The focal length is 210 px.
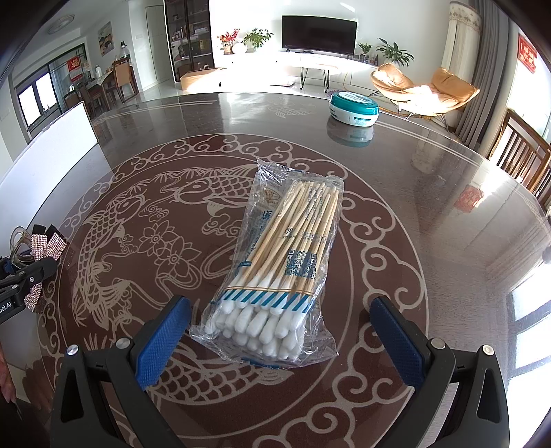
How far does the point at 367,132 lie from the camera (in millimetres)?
246

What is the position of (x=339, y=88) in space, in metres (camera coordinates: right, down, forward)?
(0.705, -1.736, 1.967)

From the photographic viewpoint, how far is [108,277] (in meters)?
0.125

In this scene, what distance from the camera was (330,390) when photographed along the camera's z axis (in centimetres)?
8.9

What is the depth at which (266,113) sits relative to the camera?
275 mm

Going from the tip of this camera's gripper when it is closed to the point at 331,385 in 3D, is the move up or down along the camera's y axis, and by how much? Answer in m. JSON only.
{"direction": "down", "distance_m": 0.043}

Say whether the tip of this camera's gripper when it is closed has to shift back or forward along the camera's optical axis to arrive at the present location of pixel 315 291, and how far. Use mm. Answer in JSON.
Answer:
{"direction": "back", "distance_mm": 36}

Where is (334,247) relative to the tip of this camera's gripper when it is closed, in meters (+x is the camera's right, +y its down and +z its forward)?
(0.037, -0.029, 0.013)

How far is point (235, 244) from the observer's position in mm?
144

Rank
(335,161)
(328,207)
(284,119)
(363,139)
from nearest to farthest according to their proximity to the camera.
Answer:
1. (328,207)
2. (335,161)
3. (363,139)
4. (284,119)

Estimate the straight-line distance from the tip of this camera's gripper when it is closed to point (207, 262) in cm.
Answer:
5.3

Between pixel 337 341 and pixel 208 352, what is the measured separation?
73mm

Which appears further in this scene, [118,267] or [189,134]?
[189,134]

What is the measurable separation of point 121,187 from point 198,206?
119mm

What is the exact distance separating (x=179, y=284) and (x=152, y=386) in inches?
2.81

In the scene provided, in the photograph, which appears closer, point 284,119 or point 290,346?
point 290,346

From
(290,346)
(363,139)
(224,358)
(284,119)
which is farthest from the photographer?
(284,119)

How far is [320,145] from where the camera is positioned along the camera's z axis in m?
0.219

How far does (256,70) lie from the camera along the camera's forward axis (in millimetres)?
2071

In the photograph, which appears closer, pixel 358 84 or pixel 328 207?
pixel 328 207

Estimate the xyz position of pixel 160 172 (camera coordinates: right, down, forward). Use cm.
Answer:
(-12.8, -7.0, 19.7)

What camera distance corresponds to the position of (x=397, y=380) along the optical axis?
0.088 meters

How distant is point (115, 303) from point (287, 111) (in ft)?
1.039

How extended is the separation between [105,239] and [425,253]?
0.273 meters

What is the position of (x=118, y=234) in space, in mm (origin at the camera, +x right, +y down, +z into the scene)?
(-142, -3, 149)

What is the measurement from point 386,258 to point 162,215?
180 millimetres

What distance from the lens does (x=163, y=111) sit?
12.68 inches
